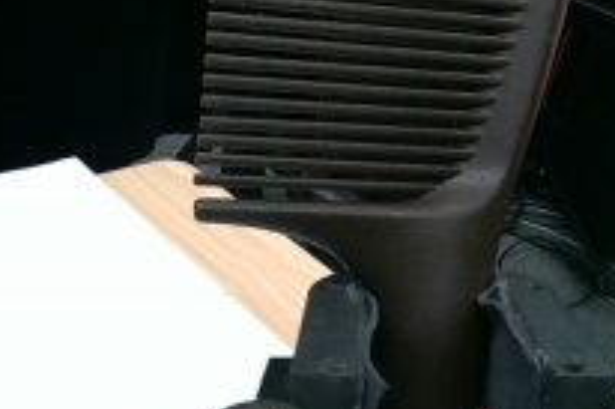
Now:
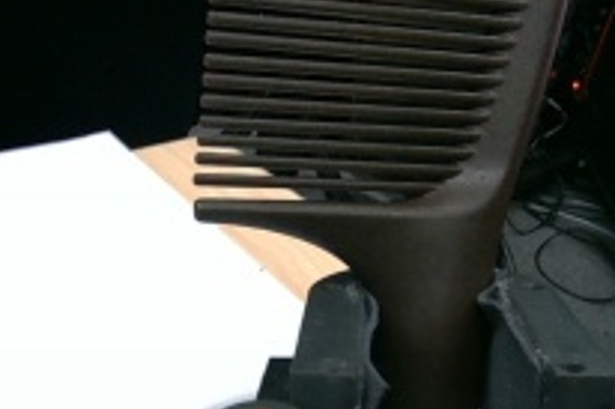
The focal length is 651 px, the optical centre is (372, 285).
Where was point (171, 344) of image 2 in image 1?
[148, 367]
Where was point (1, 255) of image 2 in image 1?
out of view
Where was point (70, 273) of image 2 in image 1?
[48, 298]
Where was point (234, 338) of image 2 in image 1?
[207, 360]
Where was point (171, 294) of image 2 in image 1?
[146, 318]
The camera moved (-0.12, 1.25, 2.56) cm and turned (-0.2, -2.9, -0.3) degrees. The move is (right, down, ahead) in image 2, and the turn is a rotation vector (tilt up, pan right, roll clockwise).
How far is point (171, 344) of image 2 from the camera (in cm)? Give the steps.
Same point in image 1: (148, 367)
Lens distortion: small
Corrected for the turn = (148, 367) rotated by (0.2, 2.9, 0.3) degrees = (184, 362)
Shift in y = 362 − 344 = 18 px
Pixels from centre = 362 − 285 = 77 px
Depth = (focal length × move down − pixels from centre × move ahead) / shift = (651 × 1.25 − 77 × 2.56) / 18 = (813.75 − 197.12) / 18 = 616.63 / 18 = 34.3 cm
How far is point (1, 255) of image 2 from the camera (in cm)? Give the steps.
Same point in image 1: out of view, so can't triangulate
Depth by eye ≈ 37.2 cm
